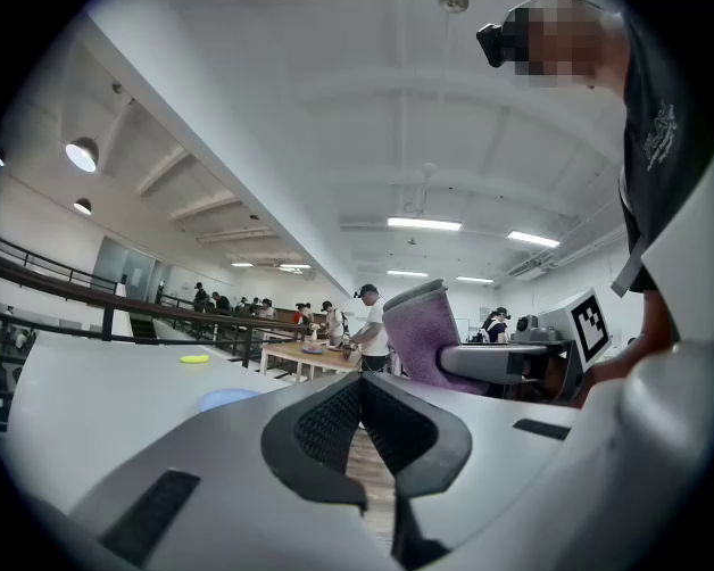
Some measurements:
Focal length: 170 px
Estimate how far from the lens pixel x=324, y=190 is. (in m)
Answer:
Approx. 3.086 meters
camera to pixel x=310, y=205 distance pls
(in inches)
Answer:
Approx. 105.5 inches
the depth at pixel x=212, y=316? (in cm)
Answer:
Approx. 118.0 centimeters
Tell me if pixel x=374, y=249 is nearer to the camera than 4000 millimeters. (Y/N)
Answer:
N
